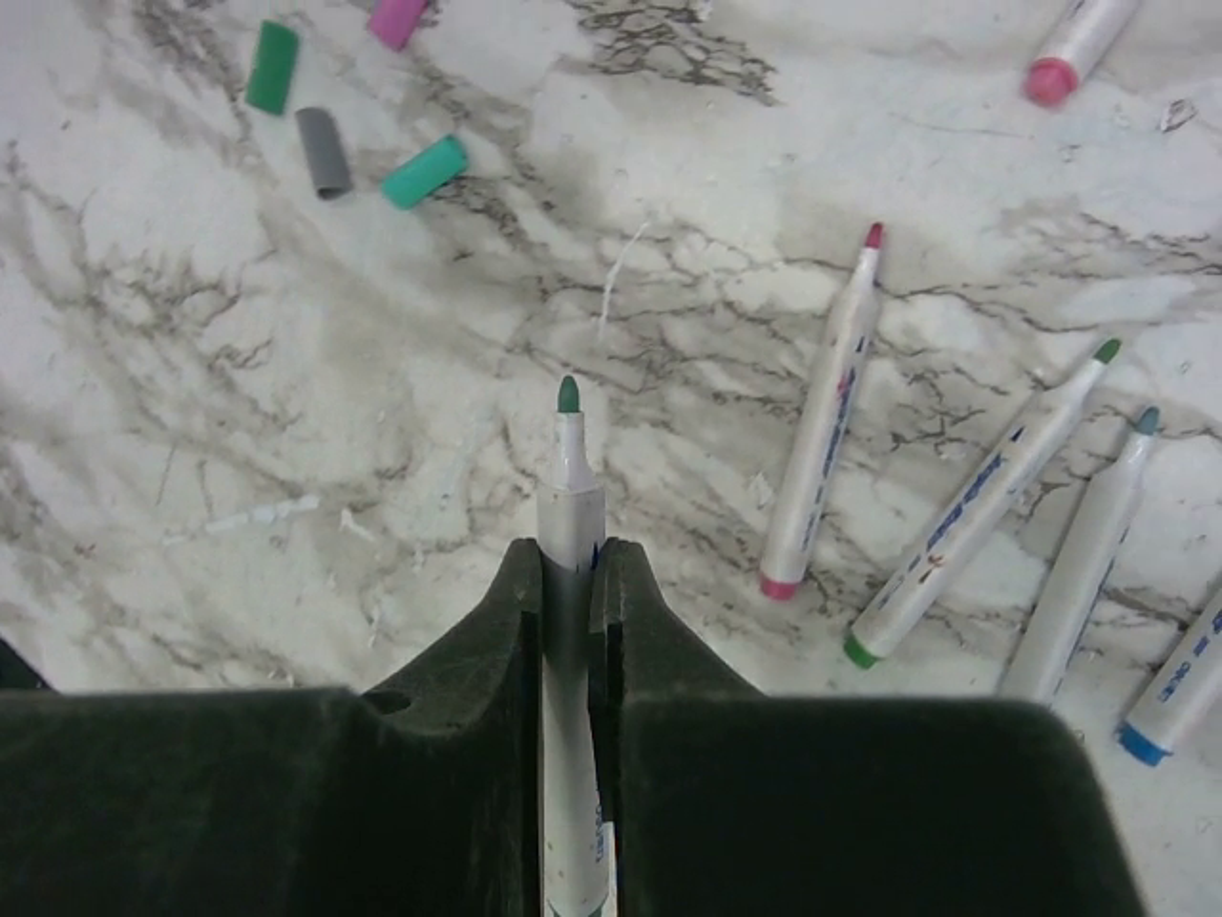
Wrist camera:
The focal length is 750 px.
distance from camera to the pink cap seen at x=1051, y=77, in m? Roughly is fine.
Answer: Roughly 0.19 meters.
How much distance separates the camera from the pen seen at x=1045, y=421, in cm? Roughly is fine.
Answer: The camera is 20 centimeters from the pen seen at x=1045, y=421.
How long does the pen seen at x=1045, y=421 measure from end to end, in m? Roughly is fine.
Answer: My estimate is 0.11 meters.
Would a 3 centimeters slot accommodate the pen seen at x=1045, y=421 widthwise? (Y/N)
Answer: Y
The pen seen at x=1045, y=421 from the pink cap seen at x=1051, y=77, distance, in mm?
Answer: Just about 88 millimeters.
